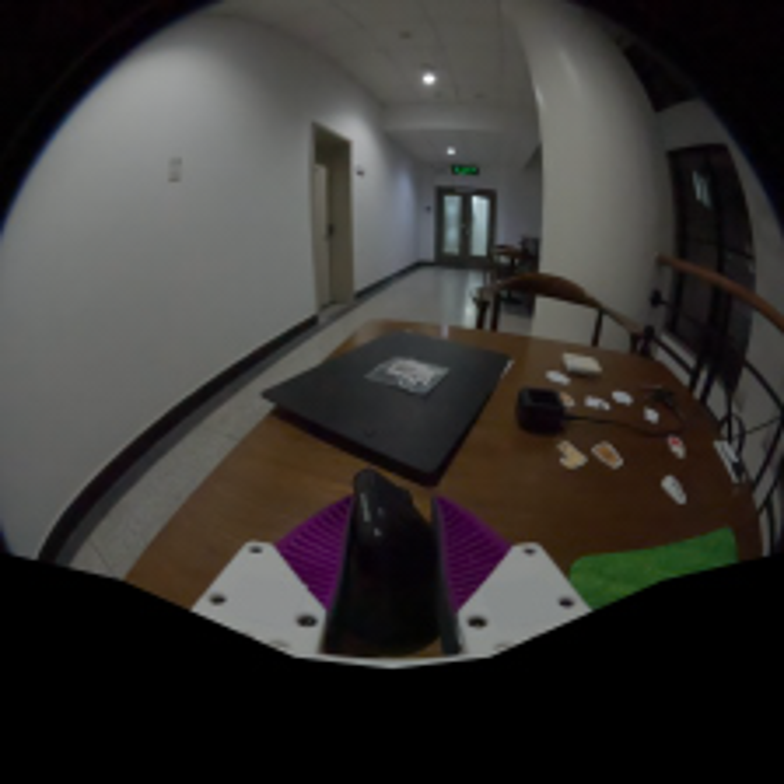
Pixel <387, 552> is 3.4 in above the table.
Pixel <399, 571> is 3.0 in above the table.
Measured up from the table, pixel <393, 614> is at 2.5 in.
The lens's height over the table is 7.7 in.
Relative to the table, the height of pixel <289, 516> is 0.0 in.
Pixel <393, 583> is 2.9 in above the table.
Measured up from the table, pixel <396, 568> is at 3.1 in.
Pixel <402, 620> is 2.3 in above the table.
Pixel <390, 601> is 2.7 in above the table.
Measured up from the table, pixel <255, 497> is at 0.0 in.
